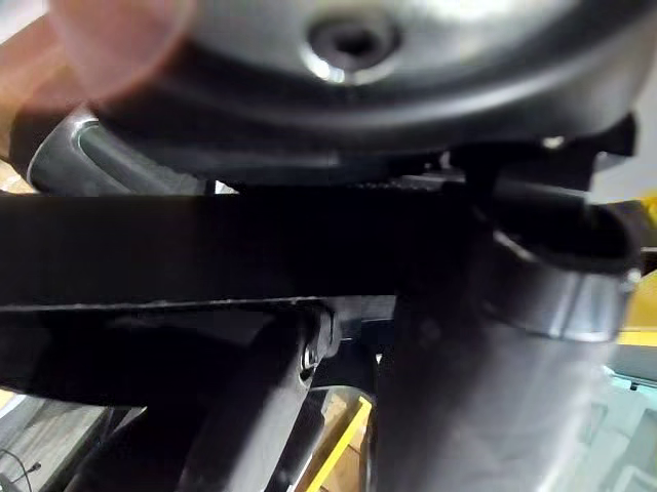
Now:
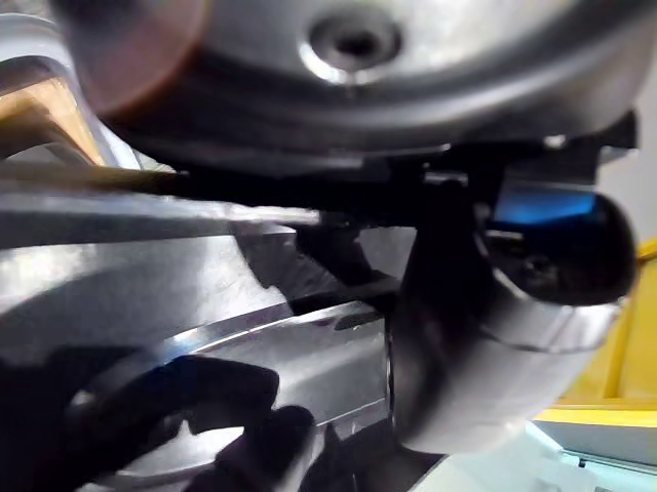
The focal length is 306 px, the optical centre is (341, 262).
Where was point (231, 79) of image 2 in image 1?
on the gripper
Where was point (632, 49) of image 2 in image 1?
on the gripper
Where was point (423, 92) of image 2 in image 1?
on the gripper
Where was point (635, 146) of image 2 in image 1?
on the gripper
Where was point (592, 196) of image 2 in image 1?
on the gripper
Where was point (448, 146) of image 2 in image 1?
on the gripper
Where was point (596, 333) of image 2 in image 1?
on the gripper
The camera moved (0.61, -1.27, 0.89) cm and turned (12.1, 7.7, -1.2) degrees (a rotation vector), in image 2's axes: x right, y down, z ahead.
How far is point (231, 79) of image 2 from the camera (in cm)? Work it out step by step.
In image 1: it moves with the camera, so can't triangulate
Estimated depth: about 4.7 cm
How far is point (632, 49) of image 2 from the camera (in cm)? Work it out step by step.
In image 1: it moves with the camera, so can't triangulate
Estimated depth: about 4.0 cm
